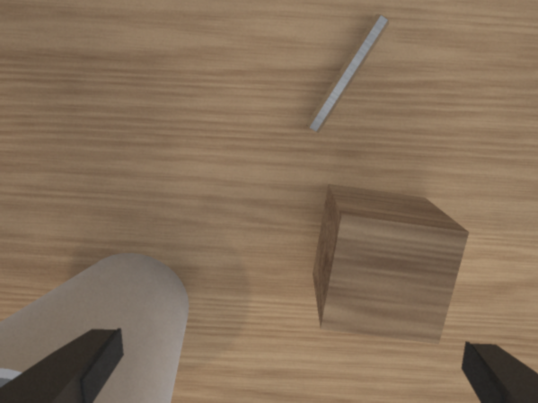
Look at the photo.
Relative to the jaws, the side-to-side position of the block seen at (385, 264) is 36 mm to the right.
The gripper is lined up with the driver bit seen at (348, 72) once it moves 24 mm to the right and 73 mm up.
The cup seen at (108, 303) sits 84 mm from the gripper's fingertips.
